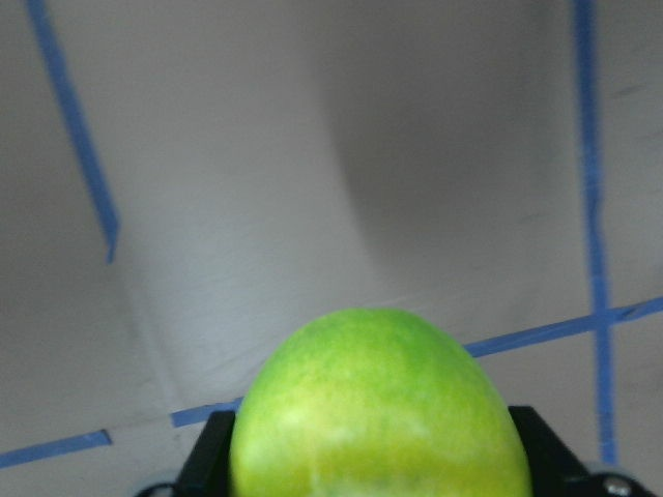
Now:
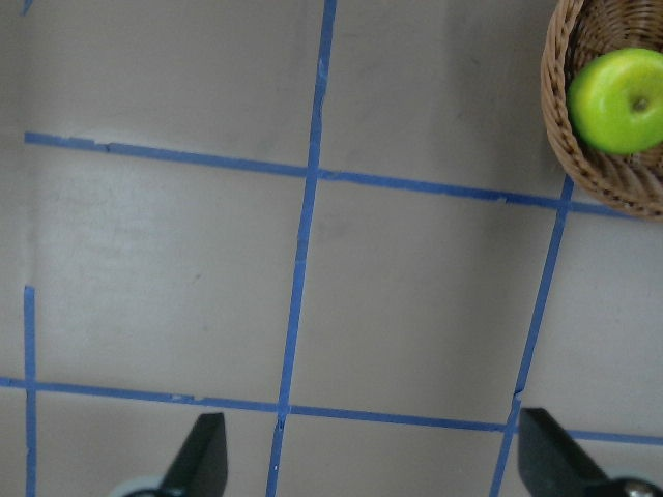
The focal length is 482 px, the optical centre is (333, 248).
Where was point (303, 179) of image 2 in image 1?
[590, 332]
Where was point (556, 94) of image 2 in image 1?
out of view
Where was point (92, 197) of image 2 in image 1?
hidden
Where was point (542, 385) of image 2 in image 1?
out of view
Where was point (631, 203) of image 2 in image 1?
out of view
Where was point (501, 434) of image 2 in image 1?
out of view
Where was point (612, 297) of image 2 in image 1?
out of view
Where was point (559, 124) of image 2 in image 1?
out of view
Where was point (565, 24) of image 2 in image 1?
out of view
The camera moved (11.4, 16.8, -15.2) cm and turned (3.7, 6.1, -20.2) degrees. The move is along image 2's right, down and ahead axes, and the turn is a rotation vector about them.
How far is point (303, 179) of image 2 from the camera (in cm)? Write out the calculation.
Match in image 1: (590, 332)
Lens distortion: small
Without the rotation = (590, 332) rotated by (-3.7, -6.1, 20.2) degrees = (484, 432)
Disparity in y = 432 - 179 = 253 px
Pixels from centre = 432 - 248 = 184 px
Depth = (focal length * move down - pixels from centre * move ahead) / disparity = (482 * 16.8 - 184 * (-15.2)) / 253 = (8097.6 - (-2796.8)) / 253 = 10894.4 / 253 = 43.1 cm
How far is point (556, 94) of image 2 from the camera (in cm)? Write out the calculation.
Match in image 1: out of view, so can't triangulate
Depth by eye ~ 36.2 cm
